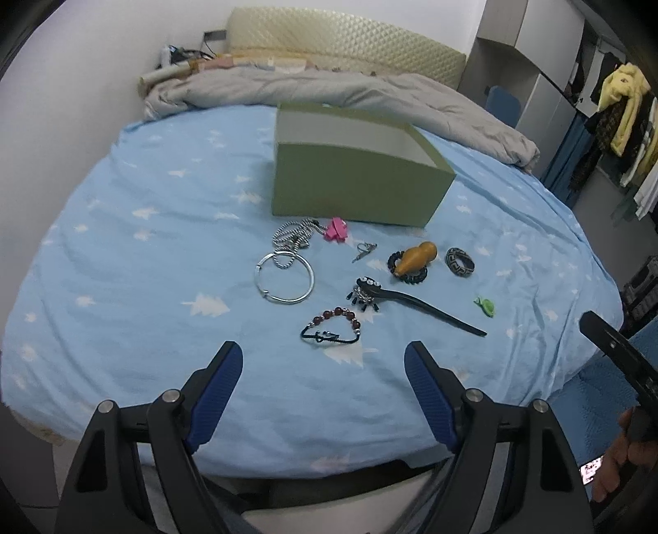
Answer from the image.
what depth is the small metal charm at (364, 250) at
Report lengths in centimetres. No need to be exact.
32 cm.

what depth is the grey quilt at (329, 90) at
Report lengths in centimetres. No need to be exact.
64 cm.

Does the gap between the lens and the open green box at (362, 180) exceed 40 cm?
No.

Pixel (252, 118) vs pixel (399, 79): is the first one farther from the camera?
No.

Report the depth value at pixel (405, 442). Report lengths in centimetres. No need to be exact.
20 cm.

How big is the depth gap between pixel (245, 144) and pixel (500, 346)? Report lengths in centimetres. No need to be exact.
20 cm.

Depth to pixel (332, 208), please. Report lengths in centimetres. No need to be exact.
33 cm.

